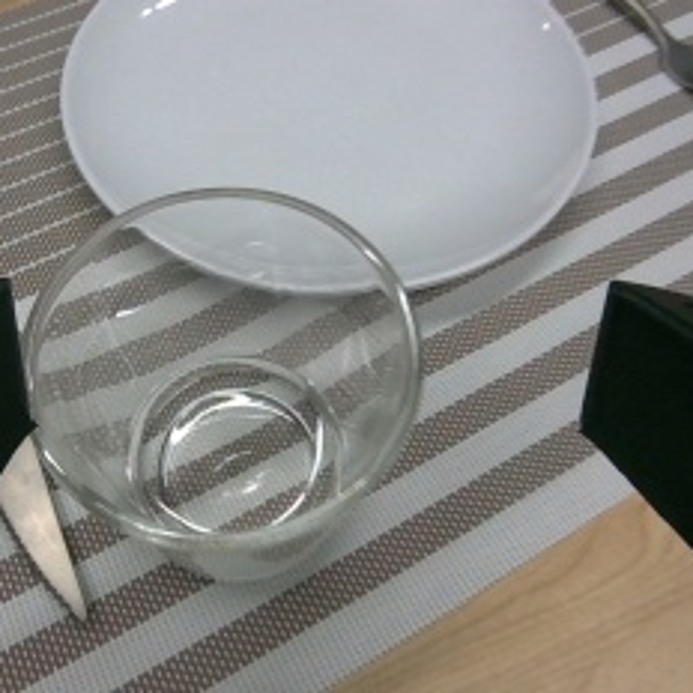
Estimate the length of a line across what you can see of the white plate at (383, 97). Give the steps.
Actual size ≈ 19.0 cm
Opposite edges: (67, 131), (592, 131)
Apparent size = 592 - 67 = 525 px
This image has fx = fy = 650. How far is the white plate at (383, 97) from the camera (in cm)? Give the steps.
Depth = focal length * actual size / apparent size = 650 * 19.0 / 525 = 23.5 cm
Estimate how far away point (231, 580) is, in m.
0.175
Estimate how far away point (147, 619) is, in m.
0.175
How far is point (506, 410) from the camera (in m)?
0.202
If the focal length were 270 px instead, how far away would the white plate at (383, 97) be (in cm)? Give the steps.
Depth = focal length * actual size / apparent size = 270 * 19.0 / 525 = 9.8 cm
